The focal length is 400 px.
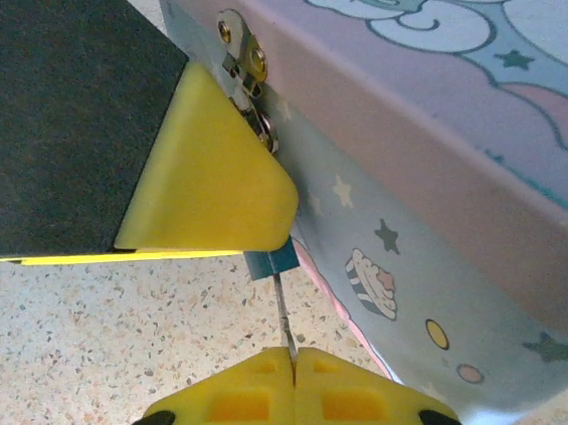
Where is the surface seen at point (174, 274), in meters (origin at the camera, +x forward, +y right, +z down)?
(0.192, -0.053, 0.030)

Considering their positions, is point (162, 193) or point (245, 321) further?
point (245, 321)

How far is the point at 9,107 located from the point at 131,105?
0.016 meters

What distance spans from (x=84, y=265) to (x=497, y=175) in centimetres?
21.2

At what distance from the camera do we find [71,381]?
0.595ft

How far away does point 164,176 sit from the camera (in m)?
0.063

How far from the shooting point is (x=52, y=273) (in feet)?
0.703

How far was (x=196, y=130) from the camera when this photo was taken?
6.6cm

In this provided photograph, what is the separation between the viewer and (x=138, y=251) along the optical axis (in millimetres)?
63

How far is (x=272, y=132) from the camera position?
9.4 centimetres

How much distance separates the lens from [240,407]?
7.2 cm

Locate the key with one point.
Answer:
(282, 325)

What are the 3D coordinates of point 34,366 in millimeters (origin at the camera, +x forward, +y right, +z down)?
(191, -122, 75)

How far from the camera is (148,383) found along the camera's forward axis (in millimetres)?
171

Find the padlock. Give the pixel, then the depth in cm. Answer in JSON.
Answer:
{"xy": [269, 263], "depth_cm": 9.3}

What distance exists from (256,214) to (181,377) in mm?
119

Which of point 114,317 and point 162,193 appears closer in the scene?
point 162,193

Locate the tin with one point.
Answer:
(448, 178)

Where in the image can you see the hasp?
(242, 52)

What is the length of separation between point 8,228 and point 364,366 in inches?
5.15

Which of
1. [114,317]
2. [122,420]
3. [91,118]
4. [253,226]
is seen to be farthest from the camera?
[114,317]
